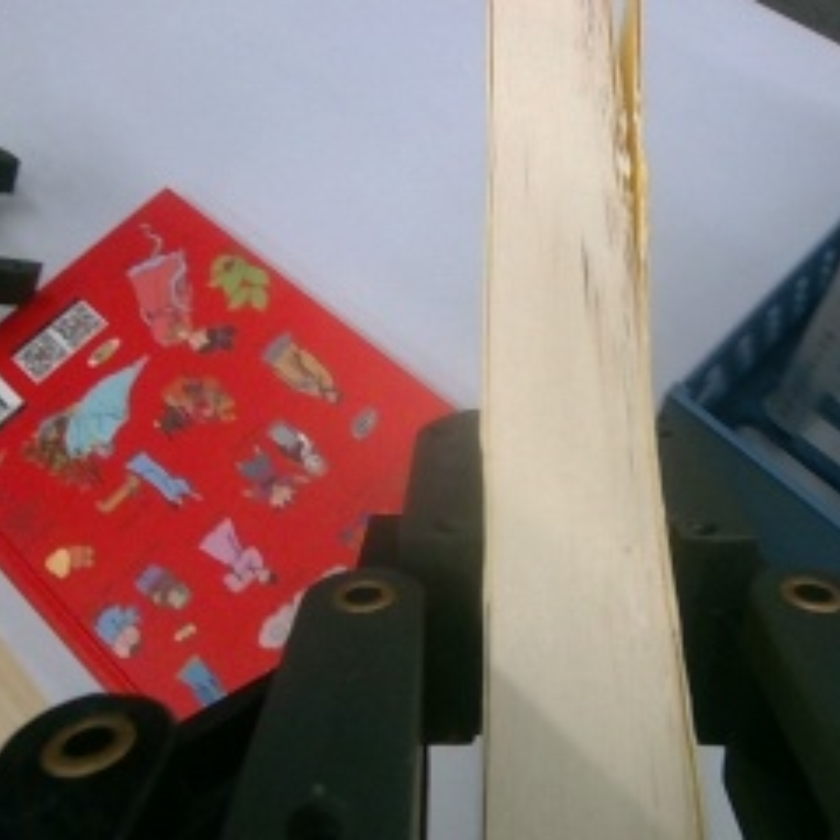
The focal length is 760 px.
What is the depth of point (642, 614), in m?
0.07
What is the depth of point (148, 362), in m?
0.35
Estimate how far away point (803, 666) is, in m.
0.06
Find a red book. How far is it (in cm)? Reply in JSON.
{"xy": [159, 439], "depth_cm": 33.2}
